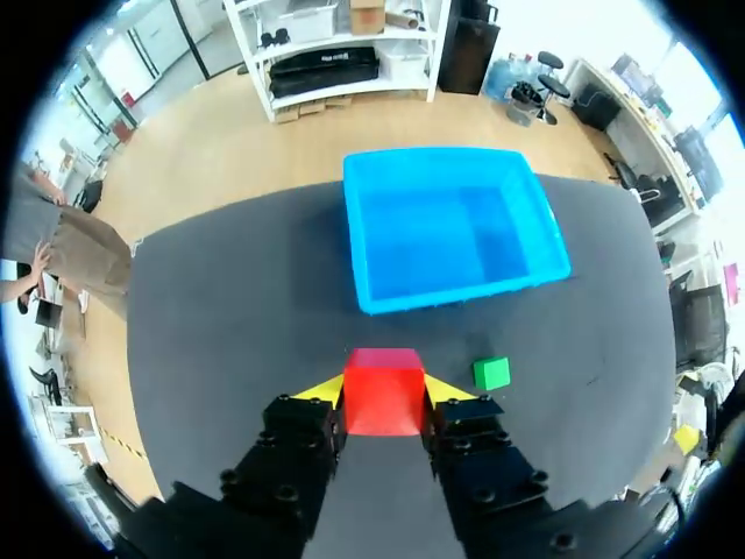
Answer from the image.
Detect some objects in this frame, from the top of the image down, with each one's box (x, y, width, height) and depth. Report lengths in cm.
1. white shelf: [271, 73, 159, 38], 120.2 cm
2. trash can: [506, 82, 36, 45], 115.4 cm
3. blue plastic bin: [343, 148, 227, 166], 29.0 cm
4. green cube: [473, 358, 38, 32], 22.4 cm

